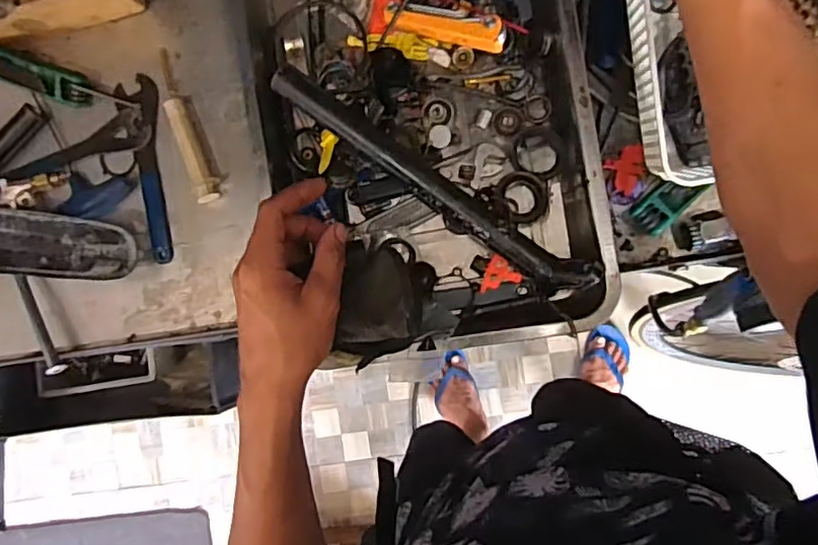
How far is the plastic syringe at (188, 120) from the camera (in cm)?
60.3
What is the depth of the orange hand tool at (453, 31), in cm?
52.0
